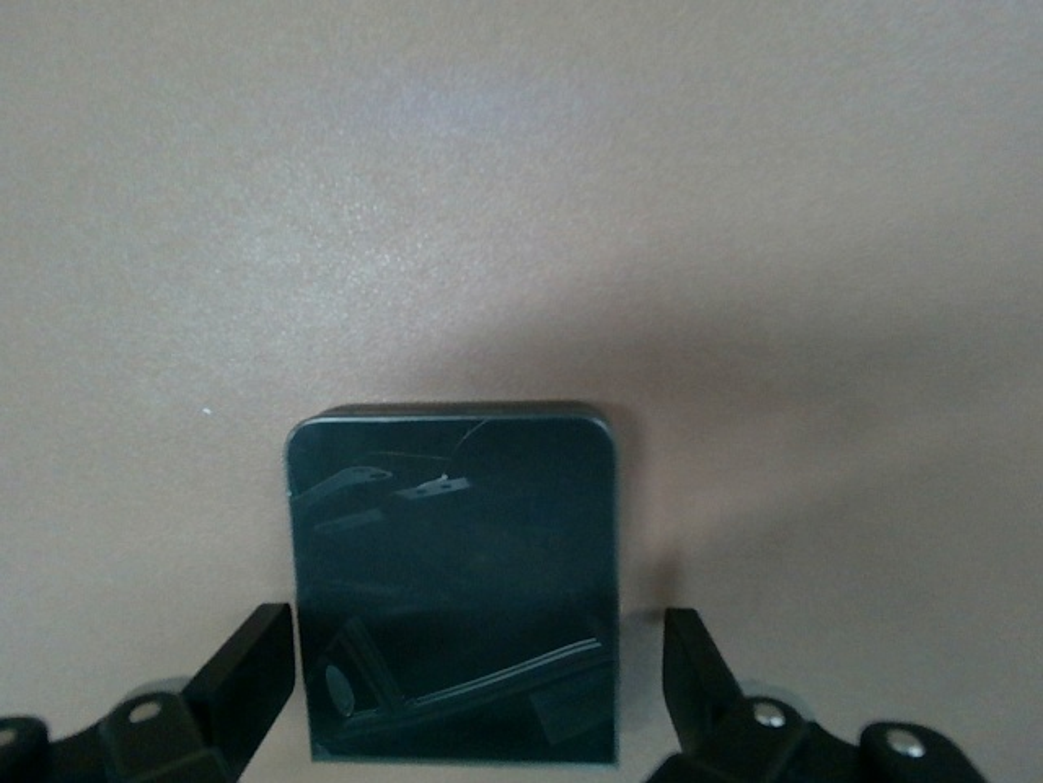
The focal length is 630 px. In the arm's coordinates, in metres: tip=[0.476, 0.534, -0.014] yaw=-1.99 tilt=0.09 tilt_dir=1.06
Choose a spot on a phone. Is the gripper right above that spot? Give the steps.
Phone: pixel (453, 586)
Going straight down, the gripper lands at: (484, 623)
Error right in the image ≈ -0.003 m
Error up in the image ≈ 0.019 m
Image right, in the arm's axes = (cos(yaw), sin(yaw)) = (cos(-1.99), sin(-1.99)) = (-0.407, -0.913)
Image up, in the arm's axes = (-sin(yaw), cos(yaw)) = (0.913, -0.407)
Move = error right × image right + error up × image up = -0.003 × (-0.407, -0.913) + 0.019 × (0.913, -0.407) = (0.019, -0.005) m
Target = tip + move = (0.476, 0.534) + (0.019, -0.005) = (0.495, 0.529) m
Length of the move = √(0.019² + (-0.005)²) = 0.01965 m
Lined up (within 0.02 m)? 0.01965 < 0.02, so yes
